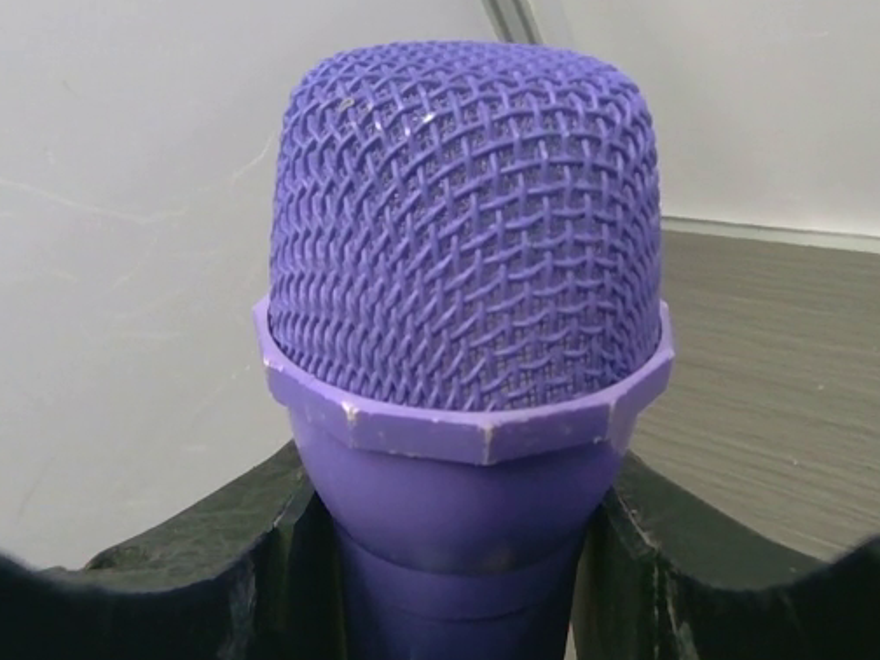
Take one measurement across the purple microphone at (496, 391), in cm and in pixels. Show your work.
Physical size: about 4.3 cm
Edge pixels: (273, 391), (660, 391)
Apparent size = 660 - 273 = 387 px
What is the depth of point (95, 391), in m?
0.550
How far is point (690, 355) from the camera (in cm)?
66.9
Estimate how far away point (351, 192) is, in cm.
7.4
